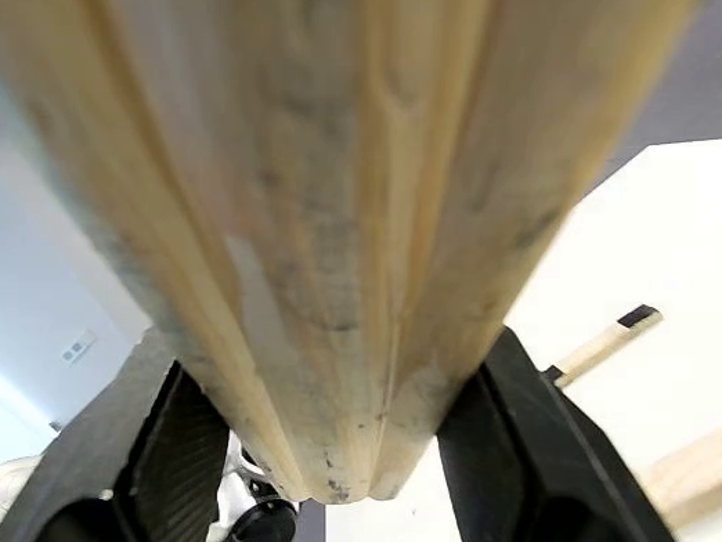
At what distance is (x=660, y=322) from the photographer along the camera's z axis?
1.382 feet

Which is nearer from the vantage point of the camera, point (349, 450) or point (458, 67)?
point (458, 67)

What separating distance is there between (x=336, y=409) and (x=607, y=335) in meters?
0.447

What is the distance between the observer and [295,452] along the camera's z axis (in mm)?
82

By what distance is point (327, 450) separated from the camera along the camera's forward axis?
0.080 meters

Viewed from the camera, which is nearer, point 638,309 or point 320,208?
point 320,208

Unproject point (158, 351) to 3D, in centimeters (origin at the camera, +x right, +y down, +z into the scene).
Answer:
(-3.3, 1.3, 6.6)

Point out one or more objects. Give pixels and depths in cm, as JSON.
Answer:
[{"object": "white desk", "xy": [672, 230], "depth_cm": 51.5}, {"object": "slotted seat board", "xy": [706, 465], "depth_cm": 27.4}, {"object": "slim leg", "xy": [603, 343], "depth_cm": 43.1}]

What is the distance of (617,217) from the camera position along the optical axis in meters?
0.615

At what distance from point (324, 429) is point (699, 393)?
0.385m

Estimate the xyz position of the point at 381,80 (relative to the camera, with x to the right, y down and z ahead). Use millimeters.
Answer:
(2, -16, 36)

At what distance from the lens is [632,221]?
22.94 inches

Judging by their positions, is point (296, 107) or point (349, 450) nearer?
point (296, 107)

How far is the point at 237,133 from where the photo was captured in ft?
0.122

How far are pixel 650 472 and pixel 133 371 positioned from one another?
349 millimetres

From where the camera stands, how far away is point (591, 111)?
3.9 cm

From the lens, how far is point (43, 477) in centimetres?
5.1

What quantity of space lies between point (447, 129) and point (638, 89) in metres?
0.016
